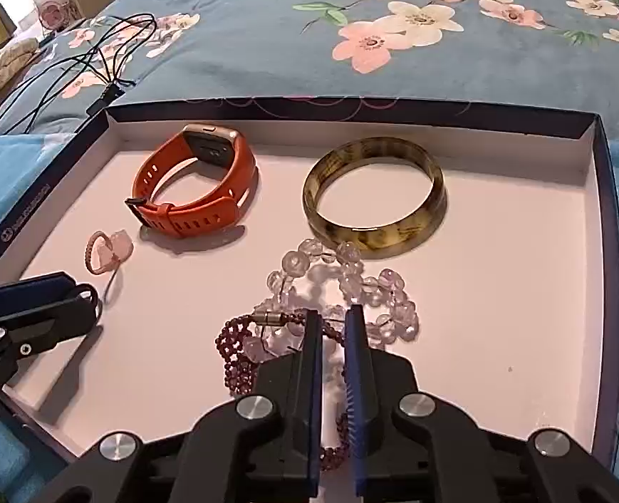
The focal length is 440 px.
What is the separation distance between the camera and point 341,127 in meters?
0.205

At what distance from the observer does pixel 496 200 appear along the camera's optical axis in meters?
0.172

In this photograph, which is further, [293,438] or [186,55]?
[186,55]

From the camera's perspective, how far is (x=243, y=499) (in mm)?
63

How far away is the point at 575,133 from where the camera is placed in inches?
6.09

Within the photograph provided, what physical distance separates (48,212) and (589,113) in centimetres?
30.1

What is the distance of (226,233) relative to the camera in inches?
7.95

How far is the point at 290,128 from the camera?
217 millimetres

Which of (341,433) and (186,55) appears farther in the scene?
(186,55)

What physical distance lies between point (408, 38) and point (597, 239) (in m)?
0.332

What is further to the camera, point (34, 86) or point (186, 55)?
point (34, 86)

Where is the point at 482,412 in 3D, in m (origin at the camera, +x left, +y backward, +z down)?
(-0.053, -0.123, 0.052)

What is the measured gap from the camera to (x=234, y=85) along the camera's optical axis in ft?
1.391

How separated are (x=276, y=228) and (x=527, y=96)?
9.97 inches

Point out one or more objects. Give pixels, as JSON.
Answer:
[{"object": "maroon beaded bracelet", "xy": [248, 350]}, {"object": "mottled bangle", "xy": [373, 195]}, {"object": "clear bead bracelet", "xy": [362, 284]}]

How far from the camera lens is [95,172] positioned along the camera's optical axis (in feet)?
0.895

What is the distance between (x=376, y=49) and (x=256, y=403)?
389 mm

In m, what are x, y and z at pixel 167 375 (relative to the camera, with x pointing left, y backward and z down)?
(0.056, -0.162, 0.050)
